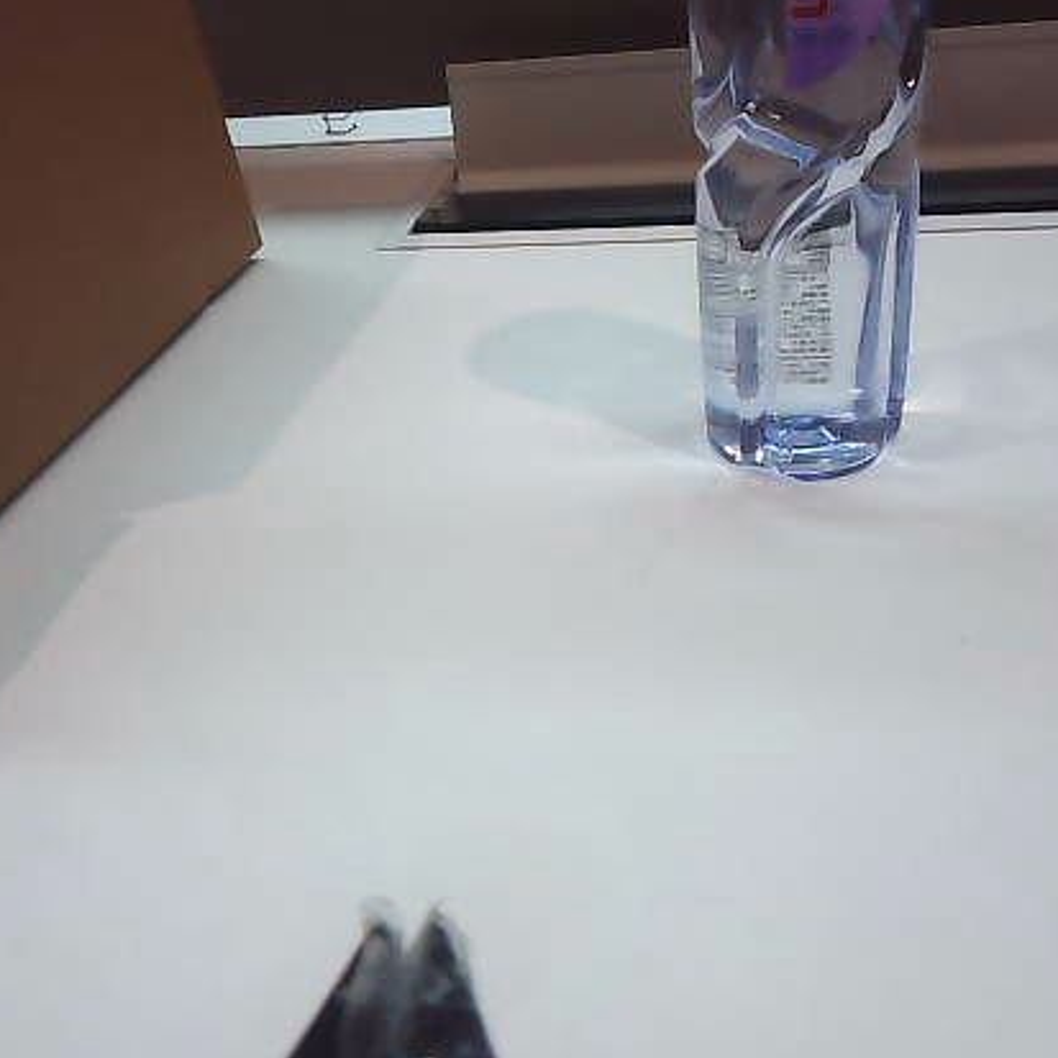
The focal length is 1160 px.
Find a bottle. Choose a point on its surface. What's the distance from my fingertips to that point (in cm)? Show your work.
Where the fingertips would meet: pixel (415, 936), depth ≈ 9.6 cm
Bottle: pixel (808, 1), depth ≈ 28.1 cm
Ahead = object depth − fingertip depth = 28.1 − 9.6 = 18.5 cm
Right of the fingertips ≈ 7.7 cm
Down from the fingertips ≈ -15.3 cm
Distance = √(ahead² + right² + down²) = √(18.5² + 7.7² + (-15.3)²) = 25.2 cm
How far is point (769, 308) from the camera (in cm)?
33.5
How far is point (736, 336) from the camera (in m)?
0.346
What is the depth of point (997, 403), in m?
0.382
